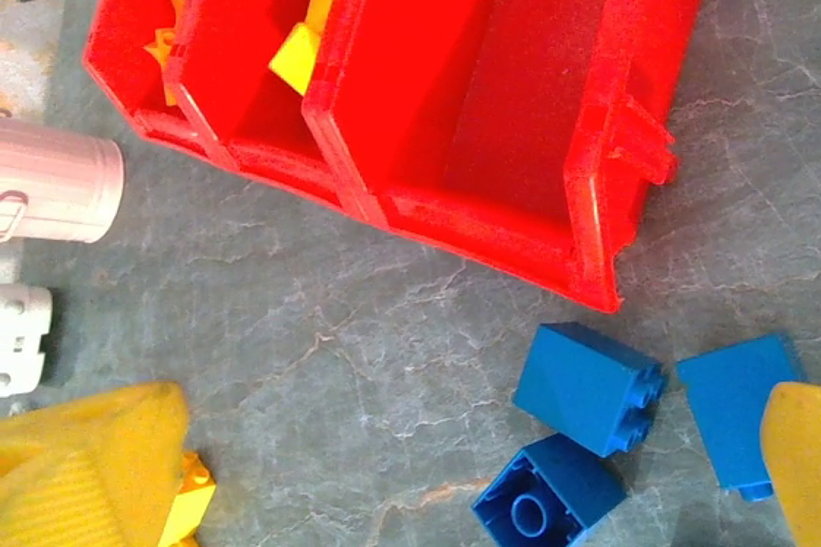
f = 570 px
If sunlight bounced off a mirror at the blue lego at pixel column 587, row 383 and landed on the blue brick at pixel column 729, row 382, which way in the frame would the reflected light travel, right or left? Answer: Right.
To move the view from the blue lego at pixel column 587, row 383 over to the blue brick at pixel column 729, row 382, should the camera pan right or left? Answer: Right.
